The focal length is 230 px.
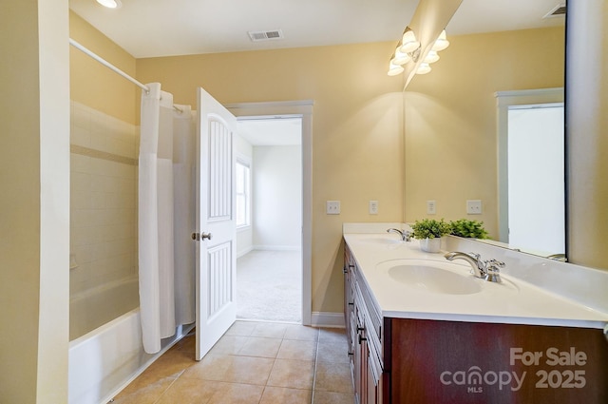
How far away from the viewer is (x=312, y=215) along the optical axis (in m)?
2.21

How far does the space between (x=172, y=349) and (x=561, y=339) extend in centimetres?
226

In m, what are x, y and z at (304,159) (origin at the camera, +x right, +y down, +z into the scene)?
(0.00, -0.40, 2.22)

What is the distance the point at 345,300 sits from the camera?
1990 mm

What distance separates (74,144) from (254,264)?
3188 millimetres

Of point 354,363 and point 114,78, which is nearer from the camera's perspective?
point 354,363

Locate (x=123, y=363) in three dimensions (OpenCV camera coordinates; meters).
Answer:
(-1.14, 1.01, 1.48)

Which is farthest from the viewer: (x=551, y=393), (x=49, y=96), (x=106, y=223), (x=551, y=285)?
(x=106, y=223)

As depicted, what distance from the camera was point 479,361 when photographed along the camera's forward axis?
63cm

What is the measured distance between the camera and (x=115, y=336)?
4.67 ft

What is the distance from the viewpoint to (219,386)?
57.5 inches

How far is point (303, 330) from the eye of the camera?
211 cm

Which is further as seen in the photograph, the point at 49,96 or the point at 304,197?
the point at 304,197

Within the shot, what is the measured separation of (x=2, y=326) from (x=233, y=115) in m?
1.92

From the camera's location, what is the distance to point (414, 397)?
644mm

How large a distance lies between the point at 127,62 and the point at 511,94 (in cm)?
306

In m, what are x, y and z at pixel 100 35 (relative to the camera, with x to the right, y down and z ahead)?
(-1.78, -1.45, 2.05)

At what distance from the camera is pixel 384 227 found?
7.07 ft

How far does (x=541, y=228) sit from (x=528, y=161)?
0.86 feet

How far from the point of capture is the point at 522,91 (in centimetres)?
95

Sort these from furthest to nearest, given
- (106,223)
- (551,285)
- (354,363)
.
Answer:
(106,223) → (354,363) → (551,285)

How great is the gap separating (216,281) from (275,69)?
6.57 ft

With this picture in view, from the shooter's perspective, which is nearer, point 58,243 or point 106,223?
point 58,243
